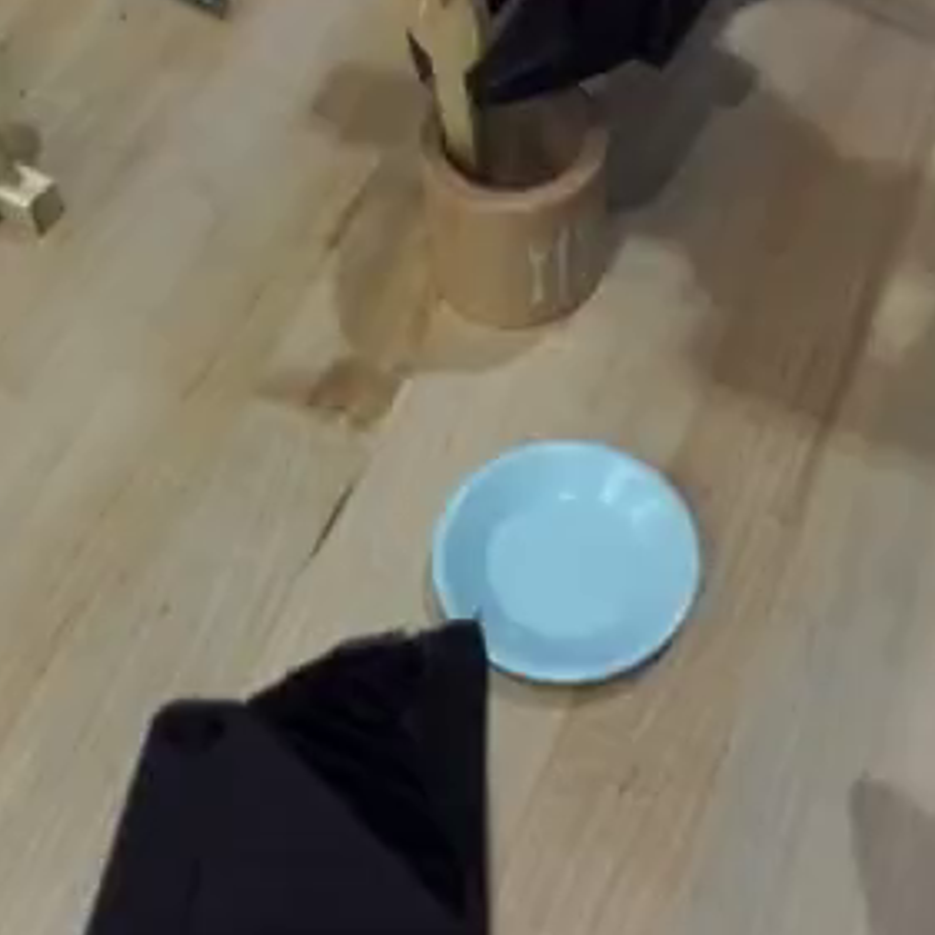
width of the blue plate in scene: 3.1 inches
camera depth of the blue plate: 14.4 inches
